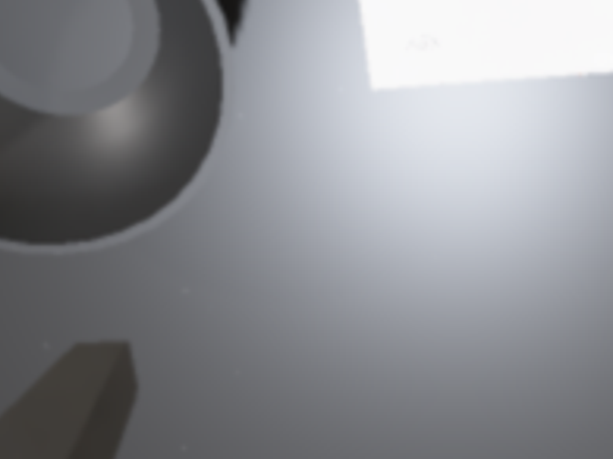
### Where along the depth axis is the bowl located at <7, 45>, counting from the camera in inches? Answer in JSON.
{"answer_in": 14.7}

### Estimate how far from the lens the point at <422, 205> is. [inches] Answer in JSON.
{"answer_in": 15.3}

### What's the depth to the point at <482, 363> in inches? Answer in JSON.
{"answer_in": 16.5}

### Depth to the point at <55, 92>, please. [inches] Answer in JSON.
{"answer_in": 14.9}

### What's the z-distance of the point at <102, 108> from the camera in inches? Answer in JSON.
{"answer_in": 15.0}

